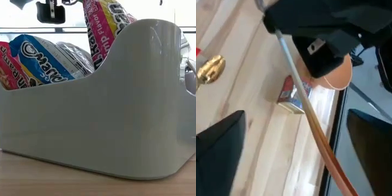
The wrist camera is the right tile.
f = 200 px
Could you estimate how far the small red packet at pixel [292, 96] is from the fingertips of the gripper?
357 mm
